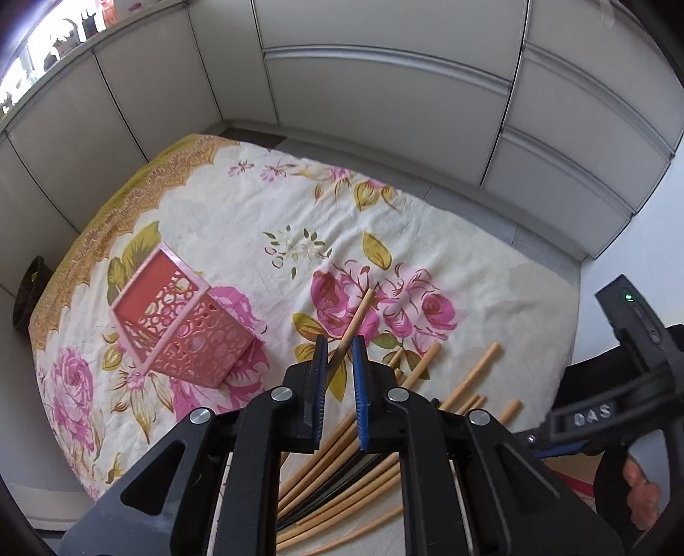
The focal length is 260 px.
<question>Quick one: depth of the pink holder seen at (180, 325)?</question>
<answer>About 14.4 cm.</answer>
<question>How far is point (307, 424) from where the picture was taken?</question>
<answer>I'd estimate 6.7 cm.</answer>
<question>Given the floral cloth seen at (492, 274) and point (277, 116), return the one farther from the camera.</question>
<answer>Looks like point (277, 116).</answer>
